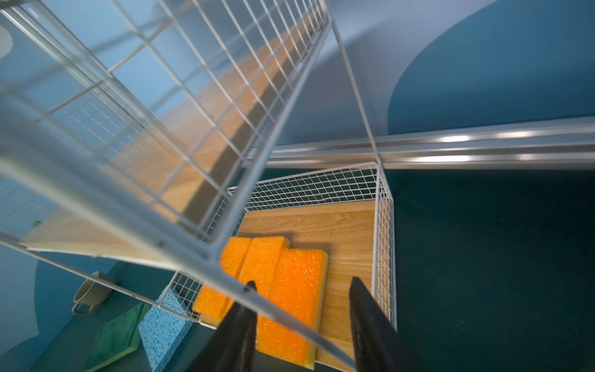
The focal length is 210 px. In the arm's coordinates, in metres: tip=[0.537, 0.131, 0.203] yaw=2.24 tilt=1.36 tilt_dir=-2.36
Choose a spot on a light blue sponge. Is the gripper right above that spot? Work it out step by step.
Light blue sponge: at (164, 328)
Spot straight below the gripper: (299, 294)
Gap right in the picture ≈ -0.348 m
Gap up in the picture ≈ 0.074 m (measured parallel to the ground, though from here the point appears below the landing spot)
Picture right, in the arm's axes = (cos(yaw), sin(yaw)) = (cos(2.24), sin(2.24)) = (-0.620, 0.784)
Picture up, in the arm's axes = (-sin(yaw), cos(yaw)) = (-0.784, -0.620)
Move = gap right × picture right + gap up × picture up = -0.348 × (-0.620, 0.784) + 0.074 × (-0.784, -0.620) = (0.158, -0.319) m
Goal = tip + move = (0.537, 0.131) + (0.158, -0.319) = (0.695, -0.188) m
Distance to move = √(0.158² + (-0.319)²) = 0.356 m
Lined up (within 0.02 m)? 0.356 ≥ 0.02, so no
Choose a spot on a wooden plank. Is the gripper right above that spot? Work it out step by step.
Wooden plank: at (333, 228)
Spot straight below the gripper: (299, 294)
Gap right in the picture ≈ -0.028 m (measured parallel to the ground, though from here the point appears right of the landing spot)
Gap up in the picture ≈ 0.163 m
Picture right, in the arm's axes = (cos(yaw), sin(yaw)) = (cos(2.24), sin(2.24)) = (-0.620, 0.784)
Picture up, in the arm's axes = (-sin(yaw), cos(yaw)) = (-0.784, -0.620)
Move = gap right × picture right + gap up × picture up = -0.028 × (-0.620, 0.784) + 0.163 × (-0.784, -0.620) = (-0.110, -0.123) m
Goal = tip + move = (0.537, 0.131) + (-0.110, -0.123) = (0.427, 0.008) m
Distance to move = √((-0.110)² + (-0.123)²) = 0.165 m
Lined up (within 0.02 m)? 0.165 ≥ 0.02, so no
